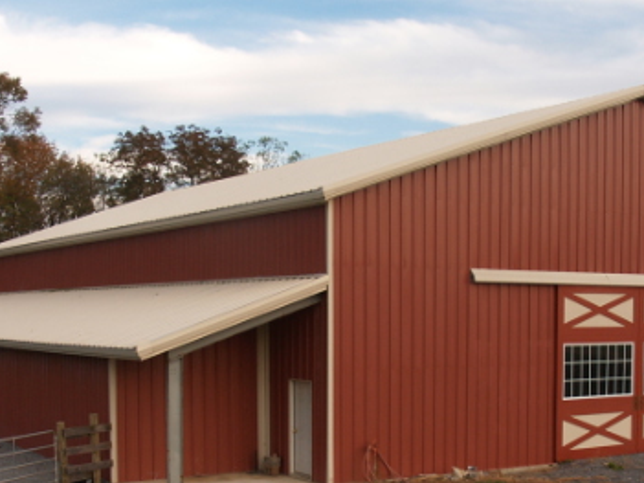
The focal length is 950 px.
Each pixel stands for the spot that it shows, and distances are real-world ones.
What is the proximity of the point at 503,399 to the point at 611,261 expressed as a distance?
373cm

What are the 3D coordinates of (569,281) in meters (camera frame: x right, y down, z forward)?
(4.58, 0.75, 17.29)

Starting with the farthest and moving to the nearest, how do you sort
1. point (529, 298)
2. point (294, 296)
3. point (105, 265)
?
1. point (105, 265)
2. point (529, 298)
3. point (294, 296)

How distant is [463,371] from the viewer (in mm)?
15995

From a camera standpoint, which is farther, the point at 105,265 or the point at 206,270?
the point at 105,265

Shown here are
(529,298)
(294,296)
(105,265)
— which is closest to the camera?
(294,296)

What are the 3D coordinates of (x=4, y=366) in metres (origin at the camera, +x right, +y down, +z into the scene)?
(-6.74, 2.66, 20.31)

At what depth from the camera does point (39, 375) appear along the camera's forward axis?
18.1 meters

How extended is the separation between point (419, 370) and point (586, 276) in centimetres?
417

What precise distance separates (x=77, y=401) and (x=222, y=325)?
3892mm

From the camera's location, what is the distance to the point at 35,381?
1832 centimetres

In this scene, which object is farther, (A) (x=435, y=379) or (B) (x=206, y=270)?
(B) (x=206, y=270)

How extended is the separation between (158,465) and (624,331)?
30.1 feet

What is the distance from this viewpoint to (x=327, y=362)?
14.5 meters

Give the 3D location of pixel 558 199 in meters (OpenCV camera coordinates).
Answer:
(4.38, -0.78, 17.34)

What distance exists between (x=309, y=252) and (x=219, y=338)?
2159 millimetres

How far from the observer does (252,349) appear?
16110mm

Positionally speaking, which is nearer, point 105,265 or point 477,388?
point 477,388

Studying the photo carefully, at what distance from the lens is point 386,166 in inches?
594

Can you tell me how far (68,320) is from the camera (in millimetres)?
19159

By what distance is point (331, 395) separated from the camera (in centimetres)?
1447

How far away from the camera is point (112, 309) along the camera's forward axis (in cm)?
1883

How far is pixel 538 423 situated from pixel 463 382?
1.98 metres
